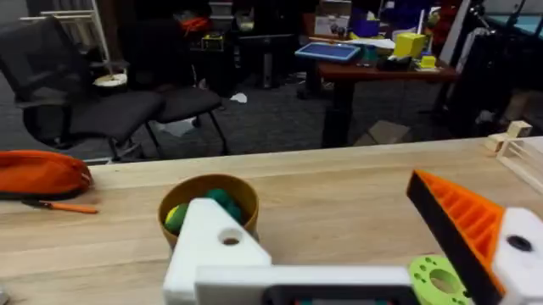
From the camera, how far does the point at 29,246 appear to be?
0.491 metres

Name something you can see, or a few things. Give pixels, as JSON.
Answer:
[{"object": "bare white holder", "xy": [215, 241]}]

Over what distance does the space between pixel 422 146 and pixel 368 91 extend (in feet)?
8.669

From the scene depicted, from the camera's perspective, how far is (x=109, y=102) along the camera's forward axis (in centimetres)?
180.0

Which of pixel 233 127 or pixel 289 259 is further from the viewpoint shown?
pixel 233 127

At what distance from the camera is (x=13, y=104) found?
288.7 centimetres

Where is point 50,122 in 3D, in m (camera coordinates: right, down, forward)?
(-1.047, -0.160, 1.478)

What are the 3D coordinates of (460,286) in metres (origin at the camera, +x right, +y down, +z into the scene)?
(0.257, 0.176, 0.415)

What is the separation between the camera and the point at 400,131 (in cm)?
232.4

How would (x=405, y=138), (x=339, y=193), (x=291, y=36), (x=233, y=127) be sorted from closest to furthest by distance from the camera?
(x=339, y=193) → (x=405, y=138) → (x=233, y=127) → (x=291, y=36)

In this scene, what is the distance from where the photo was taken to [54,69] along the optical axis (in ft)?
5.381

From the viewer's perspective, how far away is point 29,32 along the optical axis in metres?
1.533

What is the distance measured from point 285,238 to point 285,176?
0.165 metres

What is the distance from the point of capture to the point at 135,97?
1845mm

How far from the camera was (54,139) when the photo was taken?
148.1 cm

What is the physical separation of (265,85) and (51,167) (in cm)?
296.4

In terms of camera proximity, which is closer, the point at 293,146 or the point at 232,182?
the point at 232,182

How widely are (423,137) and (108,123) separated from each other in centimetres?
223.7
